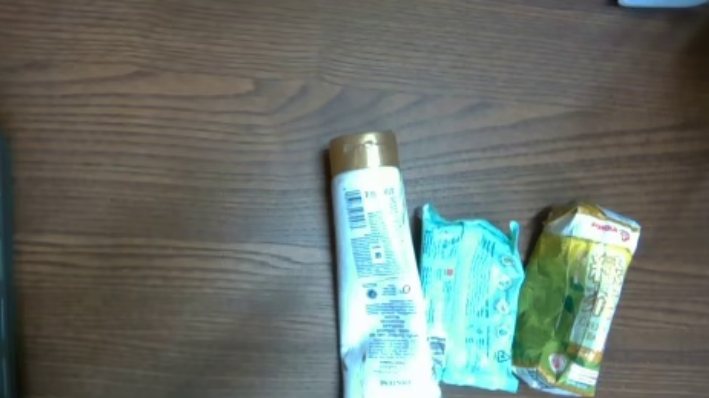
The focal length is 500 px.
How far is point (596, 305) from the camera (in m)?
0.34
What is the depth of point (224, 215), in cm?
36.6
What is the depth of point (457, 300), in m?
0.36
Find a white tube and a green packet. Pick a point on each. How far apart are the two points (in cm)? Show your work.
White tube: at (391, 394), depth ≈ 34.3 cm
Green packet: at (473, 274), depth ≈ 36.4 cm
Difference across the image ≈ 10.3 cm
Depth difference = 36.4 - 34.3 = 2.1 cm
Total distance = √(difference across the image² + depth difference²) = √(10.3² + 2.1²) = 10.5 cm
